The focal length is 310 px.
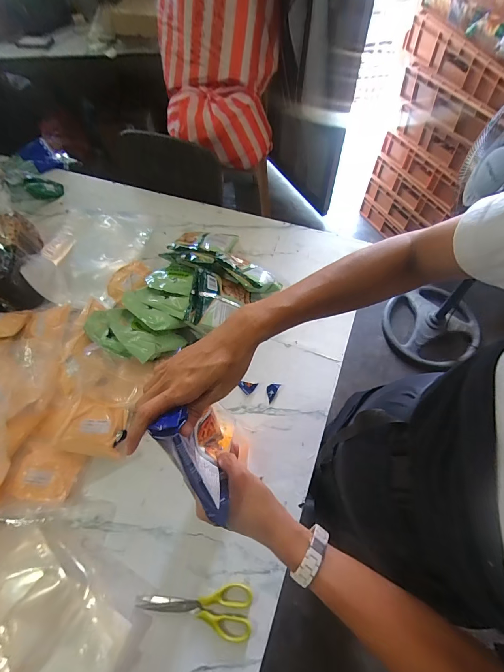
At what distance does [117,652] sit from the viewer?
470 millimetres

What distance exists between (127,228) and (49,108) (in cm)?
103.9

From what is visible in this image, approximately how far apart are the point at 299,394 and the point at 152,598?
0.42 m

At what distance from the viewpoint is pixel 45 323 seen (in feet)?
2.29

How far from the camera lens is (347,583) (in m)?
0.28

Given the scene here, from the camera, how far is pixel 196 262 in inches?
27.62

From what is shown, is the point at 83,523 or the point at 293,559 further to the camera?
the point at 83,523

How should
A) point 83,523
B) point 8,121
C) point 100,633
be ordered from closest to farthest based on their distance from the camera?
point 100,633 < point 83,523 < point 8,121

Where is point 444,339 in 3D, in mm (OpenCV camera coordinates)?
(826, 16, 1358)

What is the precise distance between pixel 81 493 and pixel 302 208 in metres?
2.04

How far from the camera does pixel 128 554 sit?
0.54m

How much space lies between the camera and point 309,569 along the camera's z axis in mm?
283

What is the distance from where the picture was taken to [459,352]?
1.35 m

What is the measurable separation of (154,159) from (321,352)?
1.80m

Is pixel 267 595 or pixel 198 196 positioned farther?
pixel 198 196

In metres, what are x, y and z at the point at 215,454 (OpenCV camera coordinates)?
(-0.043, 0.139, 0.370)

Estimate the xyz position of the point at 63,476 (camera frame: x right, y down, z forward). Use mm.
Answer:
(-342, 254, 567)

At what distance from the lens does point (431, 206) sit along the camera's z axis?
1377 mm

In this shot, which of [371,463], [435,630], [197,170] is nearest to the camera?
[435,630]

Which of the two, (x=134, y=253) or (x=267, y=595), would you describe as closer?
(x=267, y=595)

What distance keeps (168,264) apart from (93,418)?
1.211 feet

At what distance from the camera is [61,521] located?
54.5 cm

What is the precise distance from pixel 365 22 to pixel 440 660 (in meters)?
1.83
